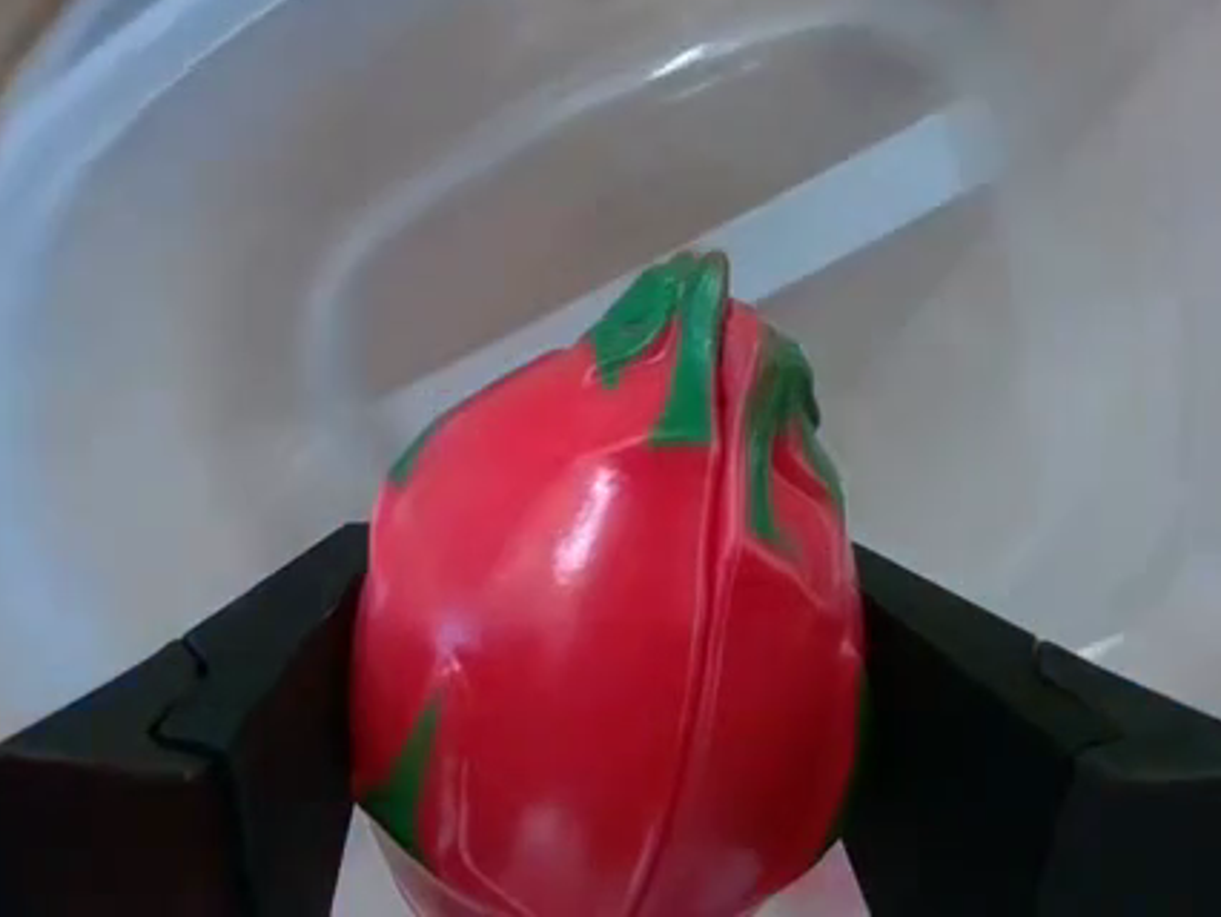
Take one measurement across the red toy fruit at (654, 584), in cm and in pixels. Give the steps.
Physical size ≈ 4.3 cm
Edges: (362, 584), (858, 584)
Apparent size = 858 - 362 = 496 px
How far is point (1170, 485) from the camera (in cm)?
15.6
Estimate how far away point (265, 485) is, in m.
0.135
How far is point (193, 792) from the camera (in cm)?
5.3
